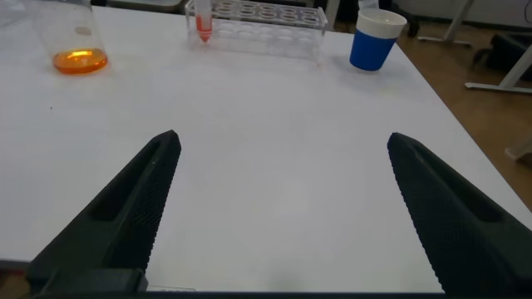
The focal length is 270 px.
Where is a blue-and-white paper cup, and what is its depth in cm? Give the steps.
Position in the image: (381, 24)
Edges: (354, 36), (393, 43)
Apparent size = sqrt((393 - 354)**2 + (43 - 36)**2) = 40 px
True size ~ 6.3 cm
Depth = focal length * true size / apparent size = 270 * 6.3 / 40 = 42.5 cm
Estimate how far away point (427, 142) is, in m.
0.363
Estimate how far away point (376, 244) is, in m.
0.250
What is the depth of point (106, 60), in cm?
42.8
